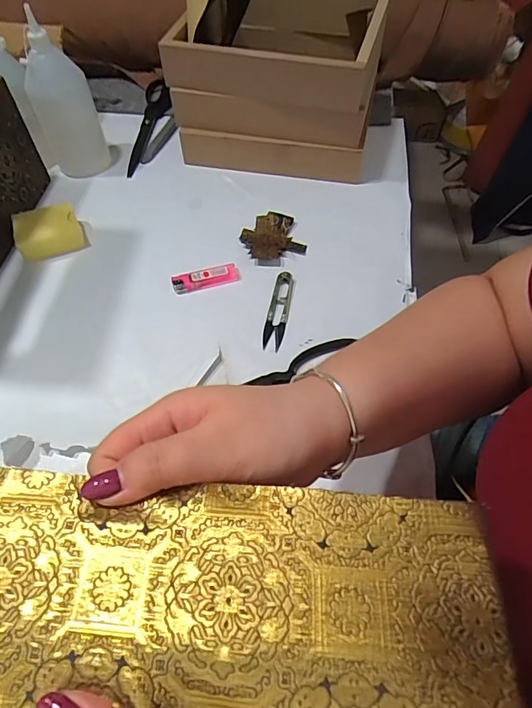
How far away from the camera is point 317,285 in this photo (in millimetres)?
533

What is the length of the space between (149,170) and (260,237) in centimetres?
20.8

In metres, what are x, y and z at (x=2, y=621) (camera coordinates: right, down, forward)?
(-0.103, 0.104, 0.176)

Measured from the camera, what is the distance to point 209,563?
0.189 meters

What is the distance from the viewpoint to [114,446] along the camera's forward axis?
221 mm

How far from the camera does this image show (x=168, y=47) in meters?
0.528

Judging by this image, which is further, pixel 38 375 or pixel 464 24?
pixel 464 24

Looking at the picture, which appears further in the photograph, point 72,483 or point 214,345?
point 214,345

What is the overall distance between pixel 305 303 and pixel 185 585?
370 mm

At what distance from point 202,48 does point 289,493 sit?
528 mm

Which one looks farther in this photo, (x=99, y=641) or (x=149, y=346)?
(x=149, y=346)

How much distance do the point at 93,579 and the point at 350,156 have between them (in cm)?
57.4

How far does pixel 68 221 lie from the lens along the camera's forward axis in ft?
1.792

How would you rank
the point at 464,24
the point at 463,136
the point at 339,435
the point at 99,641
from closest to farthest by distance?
the point at 99,641 → the point at 339,435 → the point at 464,24 → the point at 463,136

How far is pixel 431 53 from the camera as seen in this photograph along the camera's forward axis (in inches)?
27.28

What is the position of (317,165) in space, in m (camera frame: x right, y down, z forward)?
(0.069, -0.255, 0.616)

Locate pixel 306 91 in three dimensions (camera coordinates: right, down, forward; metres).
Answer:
(0.046, -0.299, 0.516)

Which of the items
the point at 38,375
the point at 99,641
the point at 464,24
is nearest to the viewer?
the point at 99,641

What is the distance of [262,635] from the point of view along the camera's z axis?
17.5 cm

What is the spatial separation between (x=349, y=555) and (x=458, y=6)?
0.812m

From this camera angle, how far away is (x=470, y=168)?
5.133ft

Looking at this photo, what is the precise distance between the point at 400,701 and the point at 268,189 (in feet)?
1.862

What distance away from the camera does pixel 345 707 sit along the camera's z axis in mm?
165
